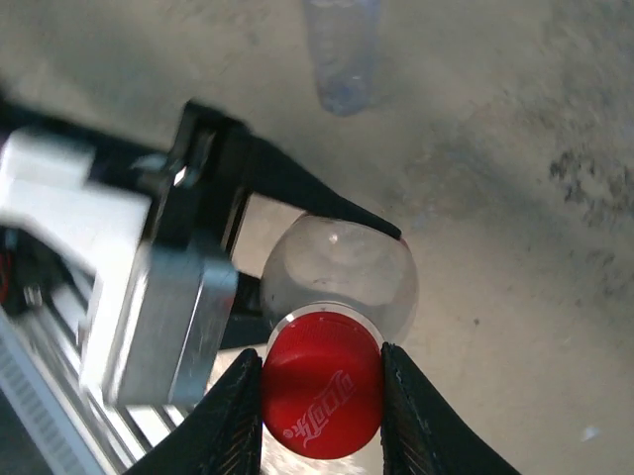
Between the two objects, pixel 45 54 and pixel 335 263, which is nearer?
pixel 335 263

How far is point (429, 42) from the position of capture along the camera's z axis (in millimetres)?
391

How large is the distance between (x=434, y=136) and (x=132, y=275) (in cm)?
34.1

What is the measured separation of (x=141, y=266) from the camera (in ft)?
0.288

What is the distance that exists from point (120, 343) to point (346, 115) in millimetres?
338

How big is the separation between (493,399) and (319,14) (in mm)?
333

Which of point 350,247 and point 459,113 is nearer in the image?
point 350,247

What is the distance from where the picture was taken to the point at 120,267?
92 mm

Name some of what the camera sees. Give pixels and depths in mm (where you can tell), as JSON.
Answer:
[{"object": "red cap", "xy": [322, 384], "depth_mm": 79}, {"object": "clear bottle", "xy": [342, 272]}]

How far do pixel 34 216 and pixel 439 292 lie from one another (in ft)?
1.062

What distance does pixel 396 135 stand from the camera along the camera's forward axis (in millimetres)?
379

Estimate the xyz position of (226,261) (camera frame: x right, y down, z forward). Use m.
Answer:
(-0.023, 0.007, 0.098)

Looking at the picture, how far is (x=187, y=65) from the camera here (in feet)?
1.366

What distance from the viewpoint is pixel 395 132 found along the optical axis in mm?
380

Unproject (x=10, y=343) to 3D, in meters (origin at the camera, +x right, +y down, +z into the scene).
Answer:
(-0.307, 0.109, 0.385)

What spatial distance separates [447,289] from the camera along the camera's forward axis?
1.151 ft

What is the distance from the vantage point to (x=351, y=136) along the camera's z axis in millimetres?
384

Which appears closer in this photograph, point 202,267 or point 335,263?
point 202,267
